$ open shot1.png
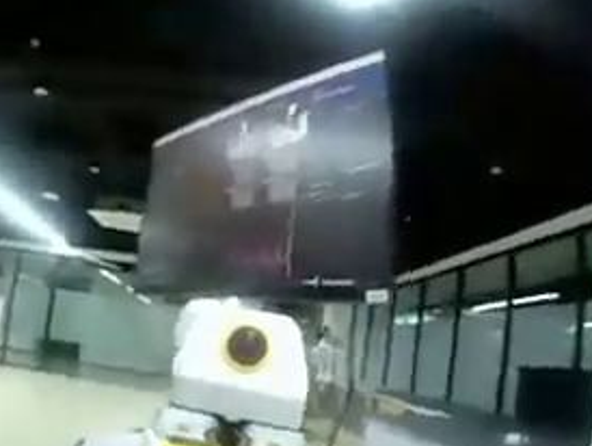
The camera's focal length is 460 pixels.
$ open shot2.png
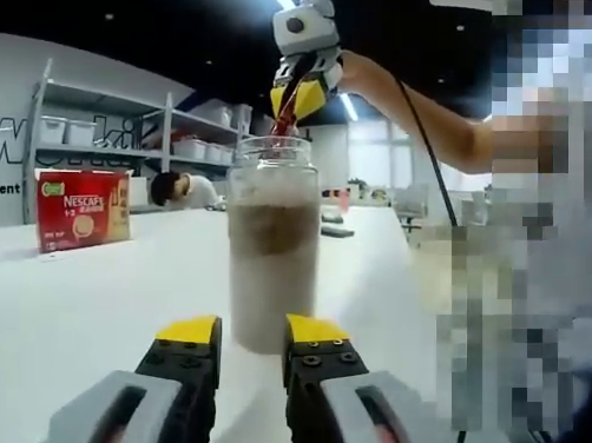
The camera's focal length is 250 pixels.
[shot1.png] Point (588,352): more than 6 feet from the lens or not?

Yes.

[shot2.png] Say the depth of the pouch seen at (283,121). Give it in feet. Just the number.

0.7

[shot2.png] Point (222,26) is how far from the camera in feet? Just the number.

6.5

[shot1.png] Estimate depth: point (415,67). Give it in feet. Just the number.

7.4

